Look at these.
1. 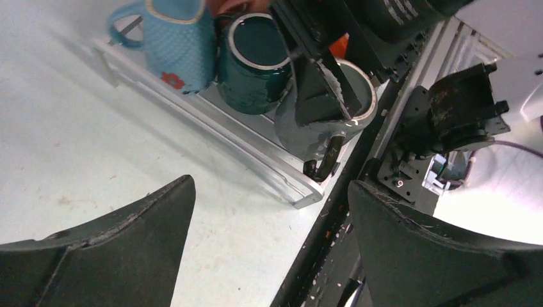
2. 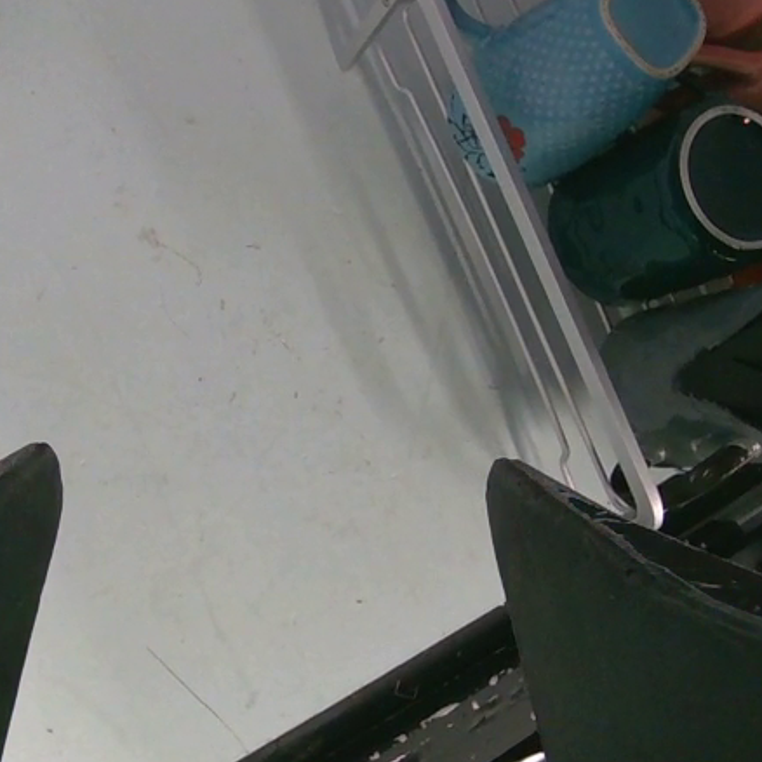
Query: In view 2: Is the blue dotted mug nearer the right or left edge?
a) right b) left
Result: a
